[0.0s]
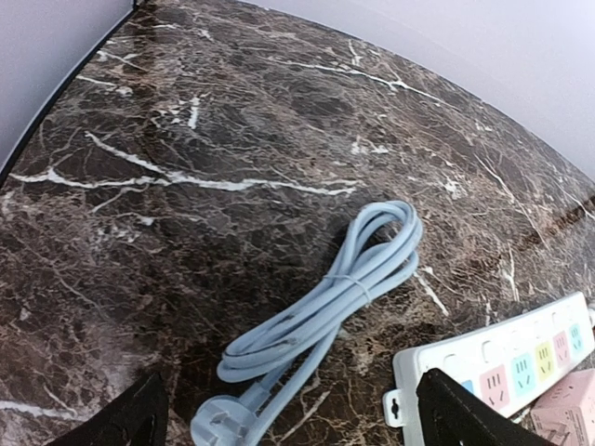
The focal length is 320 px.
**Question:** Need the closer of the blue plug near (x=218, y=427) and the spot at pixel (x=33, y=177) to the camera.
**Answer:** the blue plug near (x=218, y=427)

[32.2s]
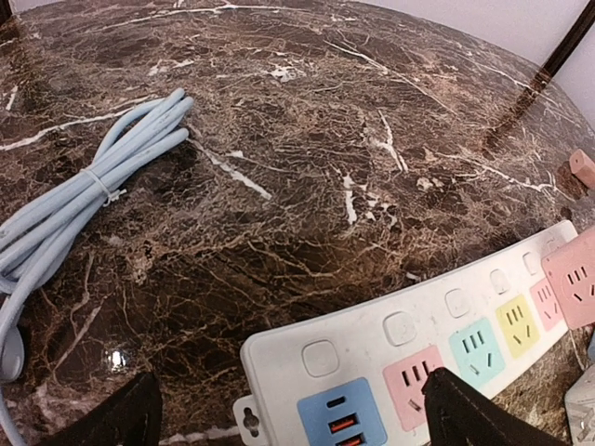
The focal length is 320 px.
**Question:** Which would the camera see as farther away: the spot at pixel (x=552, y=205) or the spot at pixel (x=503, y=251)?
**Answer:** the spot at pixel (x=552, y=205)

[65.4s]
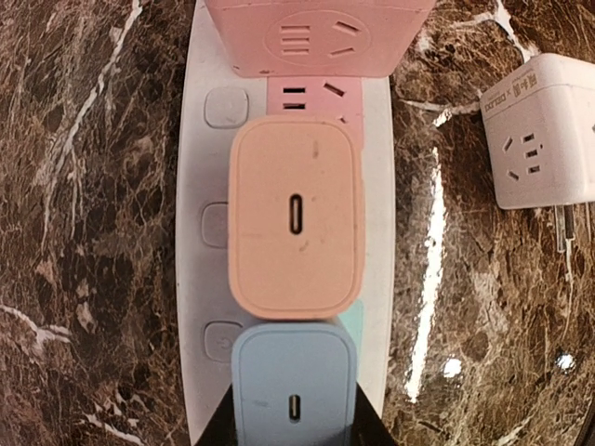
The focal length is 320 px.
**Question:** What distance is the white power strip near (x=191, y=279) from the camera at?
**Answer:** 10.7 cm

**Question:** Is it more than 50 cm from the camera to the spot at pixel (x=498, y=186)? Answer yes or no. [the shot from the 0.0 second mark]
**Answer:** no

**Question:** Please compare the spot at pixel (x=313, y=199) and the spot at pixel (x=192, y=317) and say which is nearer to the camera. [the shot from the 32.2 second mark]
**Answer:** the spot at pixel (x=192, y=317)

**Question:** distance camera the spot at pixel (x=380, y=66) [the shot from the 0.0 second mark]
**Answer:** 38.2 cm

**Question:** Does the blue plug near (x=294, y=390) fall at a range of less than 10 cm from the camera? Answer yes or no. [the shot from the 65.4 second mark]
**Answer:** yes

